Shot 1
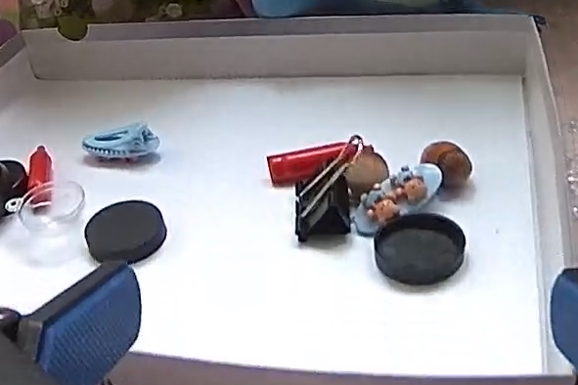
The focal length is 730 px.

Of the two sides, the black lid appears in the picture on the right.
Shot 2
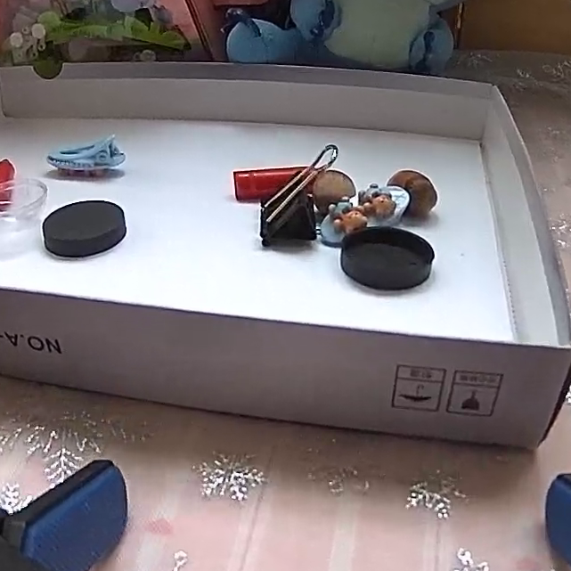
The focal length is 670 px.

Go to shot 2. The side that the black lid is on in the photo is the right.
